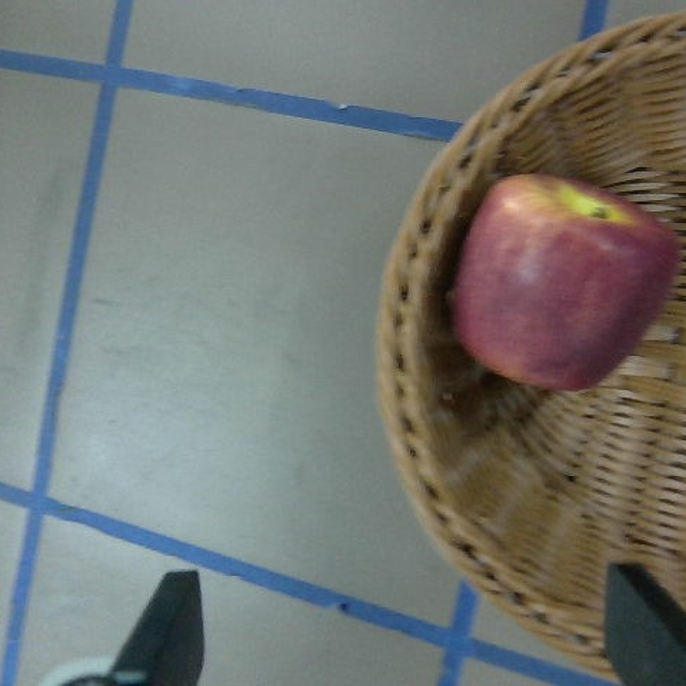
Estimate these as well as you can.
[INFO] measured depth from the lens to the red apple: 221mm
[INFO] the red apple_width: 70mm
